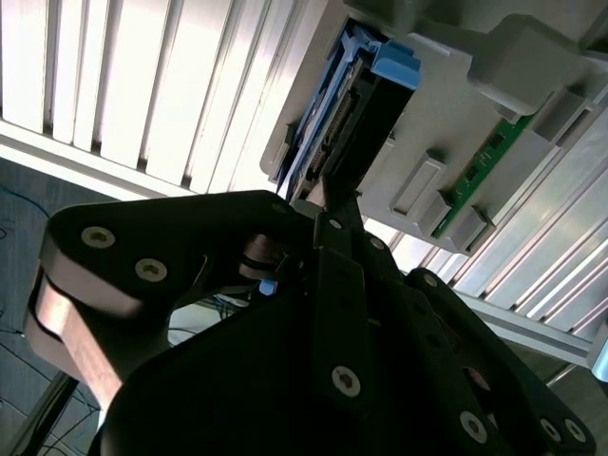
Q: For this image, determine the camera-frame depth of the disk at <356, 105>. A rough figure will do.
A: Around 138 millimeters.
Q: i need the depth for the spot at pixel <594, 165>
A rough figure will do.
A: It's roughly 301 millimeters from the lens.
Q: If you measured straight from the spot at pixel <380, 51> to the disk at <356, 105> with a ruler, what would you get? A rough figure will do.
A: Straight line: 21 millimeters.
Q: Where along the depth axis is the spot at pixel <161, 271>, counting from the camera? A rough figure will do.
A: Its depth is about 76 millimeters.
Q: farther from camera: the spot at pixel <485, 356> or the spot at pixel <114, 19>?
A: Farther: the spot at pixel <114, 19>
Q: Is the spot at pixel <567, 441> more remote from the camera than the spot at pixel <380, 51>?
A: no
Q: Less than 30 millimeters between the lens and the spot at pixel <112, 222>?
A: no
